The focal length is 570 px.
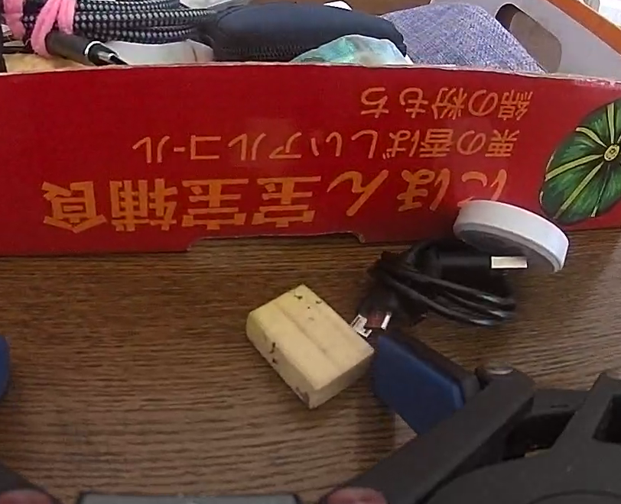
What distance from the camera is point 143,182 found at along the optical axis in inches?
6.36

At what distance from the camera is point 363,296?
0.609 ft

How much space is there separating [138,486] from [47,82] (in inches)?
4.17

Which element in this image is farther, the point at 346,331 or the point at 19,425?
the point at 346,331

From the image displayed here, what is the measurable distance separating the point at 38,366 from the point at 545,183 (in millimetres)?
181

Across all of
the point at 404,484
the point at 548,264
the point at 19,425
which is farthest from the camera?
the point at 548,264

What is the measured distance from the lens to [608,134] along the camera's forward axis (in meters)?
0.189

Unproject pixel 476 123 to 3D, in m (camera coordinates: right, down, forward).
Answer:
(0.053, -0.039, 0.171)

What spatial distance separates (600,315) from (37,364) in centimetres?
19.2

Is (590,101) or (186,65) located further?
(590,101)

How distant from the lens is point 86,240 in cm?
17.4

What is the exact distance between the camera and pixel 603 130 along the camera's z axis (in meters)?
0.187

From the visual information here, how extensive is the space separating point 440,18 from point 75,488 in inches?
10.95

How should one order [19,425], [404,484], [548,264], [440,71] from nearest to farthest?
[404,484], [19,425], [440,71], [548,264]

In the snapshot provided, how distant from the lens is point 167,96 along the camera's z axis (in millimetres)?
142

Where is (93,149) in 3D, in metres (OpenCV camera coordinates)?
(-0.060, -0.029, 0.149)

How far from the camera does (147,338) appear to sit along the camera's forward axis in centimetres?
16.2

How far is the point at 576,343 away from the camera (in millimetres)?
182

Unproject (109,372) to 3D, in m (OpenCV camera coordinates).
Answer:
(-0.055, 0.035, 0.151)

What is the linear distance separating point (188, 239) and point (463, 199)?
96 millimetres

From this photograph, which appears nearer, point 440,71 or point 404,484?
point 404,484

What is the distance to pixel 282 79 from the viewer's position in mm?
147

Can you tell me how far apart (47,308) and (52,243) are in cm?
2.3
